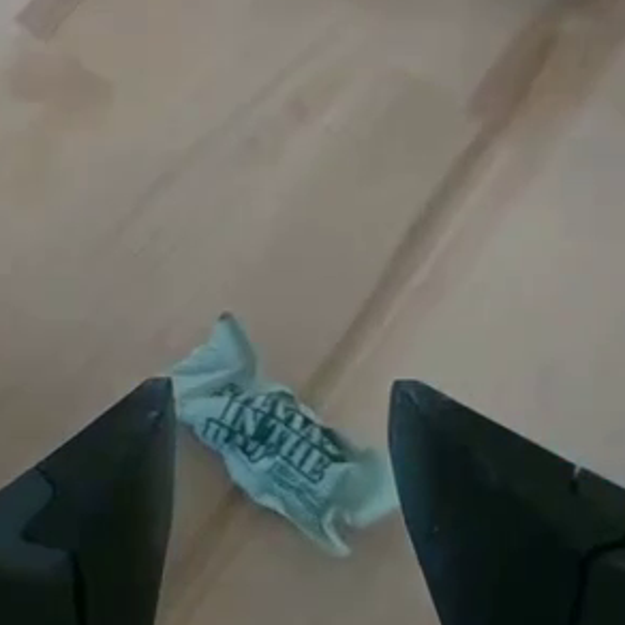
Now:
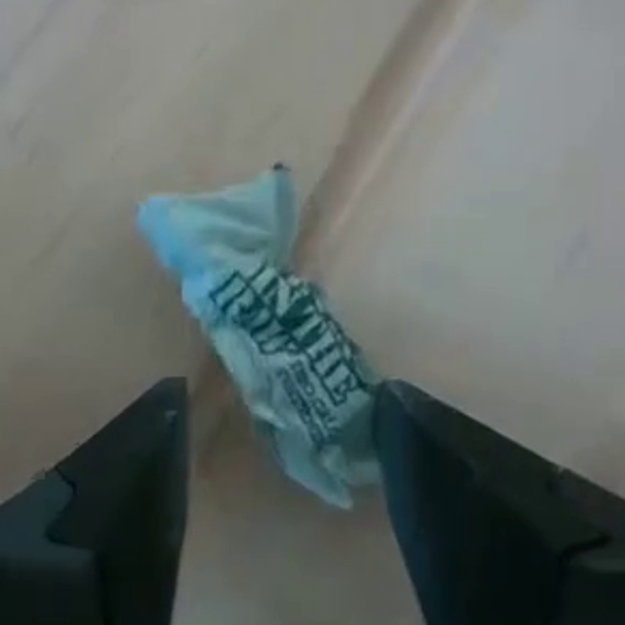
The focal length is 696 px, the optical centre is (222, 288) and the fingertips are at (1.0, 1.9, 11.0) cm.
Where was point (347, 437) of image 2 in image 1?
[339, 497]
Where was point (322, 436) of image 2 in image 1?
[315, 506]
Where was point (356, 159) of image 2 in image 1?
[380, 308]
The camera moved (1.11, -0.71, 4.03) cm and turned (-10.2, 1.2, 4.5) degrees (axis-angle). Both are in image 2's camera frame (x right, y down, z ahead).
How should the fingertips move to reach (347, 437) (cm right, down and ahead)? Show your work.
In image 1: (339, 497)
Lens distortion: small
With the camera's turn undone = (339, 497) rotated by (10.2, -1.2, -4.5) degrees = (331, 358)
Shift in y = 358 - 437 = -79 px
Pixels from centre = 358 - 288 = 70 px
Depth = (focal length * move down - pixels from centre * move ahead) / shift = (696 * (-0.71) - 70 * 4.03) / (-79) = (-494.16 - 282.1) / (-79) = -776.26 / (-79) = 9.8 cm
Right of the camera = (x - centre x) * depth / focal length = (347 - 222) * 9.8 / 696 = 1.8 cm
Down from the camera = (y - centre y) * depth / focal length = (437 - 288) * 9.8 / 696 = 2.1 cm
Offset = (right, down, depth) - fingertips = (1.8, 2.1, 9.8) - (1.0, 1.9, 11.0) = (0.8, 0.2, -1.2) cm
Between the fingers? yes
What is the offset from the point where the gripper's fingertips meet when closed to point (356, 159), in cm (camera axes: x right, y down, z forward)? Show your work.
In image 1: (380, 308)
Lens distortion: small, but the parallax is too slight for a reliable depth
Depth ≈ 11.6 cm
Right of the camera = (x - centre x) * depth / focal length = (356 - 222) * 11.6 / 696 = 2.2 cm
Down from the camera = (y - centre y) * depth / focal length = (159 - 288) * 11.6 / 696 = -2.1 cm
Offset = (right, down, depth) - fingertips = (2.2, -2.1, 11.6) - (1.0, 1.9, 11.0) = (1.2, -4.0, 0.6) cm
Between the fingers? no
